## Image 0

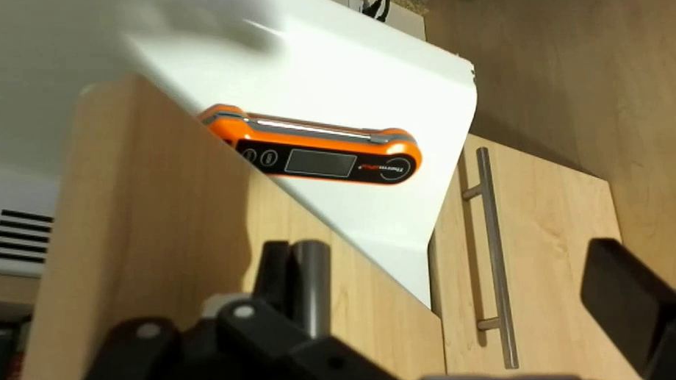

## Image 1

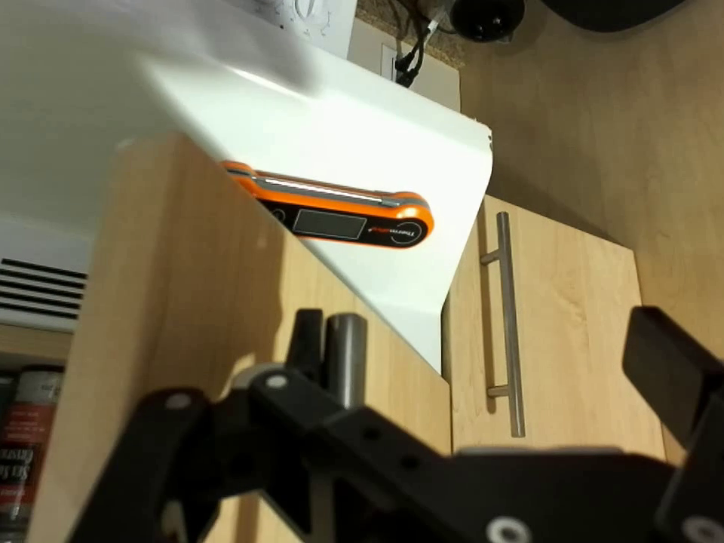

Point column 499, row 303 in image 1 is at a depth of 53.4 cm.
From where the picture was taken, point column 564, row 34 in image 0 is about 81.5 cm away.
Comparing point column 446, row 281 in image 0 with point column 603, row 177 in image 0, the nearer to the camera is point column 446, row 281 in image 0.
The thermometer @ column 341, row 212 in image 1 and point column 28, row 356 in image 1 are 20.7 cm apart.
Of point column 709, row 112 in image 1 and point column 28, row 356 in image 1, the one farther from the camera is point column 709, row 112 in image 1.
